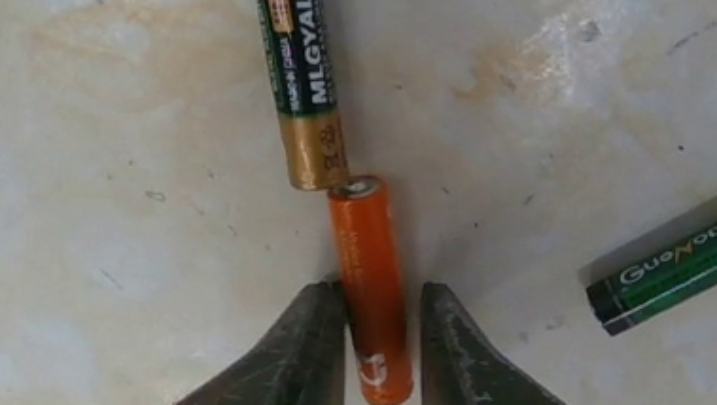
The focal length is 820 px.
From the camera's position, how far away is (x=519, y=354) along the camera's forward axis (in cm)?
15.5

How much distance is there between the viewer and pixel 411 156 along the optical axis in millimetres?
138

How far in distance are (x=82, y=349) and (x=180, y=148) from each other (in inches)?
1.89

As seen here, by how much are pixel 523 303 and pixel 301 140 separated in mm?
53

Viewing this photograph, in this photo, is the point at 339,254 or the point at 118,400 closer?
the point at 339,254

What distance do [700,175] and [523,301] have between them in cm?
3.9

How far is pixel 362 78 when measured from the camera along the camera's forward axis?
132mm

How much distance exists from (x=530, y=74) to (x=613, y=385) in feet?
0.216

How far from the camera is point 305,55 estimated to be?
0.403 feet

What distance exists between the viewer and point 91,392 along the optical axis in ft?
0.539

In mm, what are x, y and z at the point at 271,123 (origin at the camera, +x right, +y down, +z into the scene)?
(-14, -13, 137)

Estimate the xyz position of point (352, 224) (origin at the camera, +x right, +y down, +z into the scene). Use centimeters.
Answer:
(-0.1, 0.4, 13.7)

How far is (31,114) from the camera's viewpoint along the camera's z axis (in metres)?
0.138

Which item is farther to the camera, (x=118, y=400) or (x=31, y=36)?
(x=118, y=400)

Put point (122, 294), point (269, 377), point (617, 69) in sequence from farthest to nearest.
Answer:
point (122, 294)
point (617, 69)
point (269, 377)

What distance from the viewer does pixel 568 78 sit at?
0.130 meters

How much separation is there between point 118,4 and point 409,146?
5.2 cm

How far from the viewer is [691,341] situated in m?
0.152

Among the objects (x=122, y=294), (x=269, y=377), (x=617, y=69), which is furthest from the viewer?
(x=122, y=294)

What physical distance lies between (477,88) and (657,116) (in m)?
0.030

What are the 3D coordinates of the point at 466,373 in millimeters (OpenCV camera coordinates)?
(13, 21, 98)

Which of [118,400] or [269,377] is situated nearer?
[269,377]

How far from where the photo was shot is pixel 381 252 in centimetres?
14.0
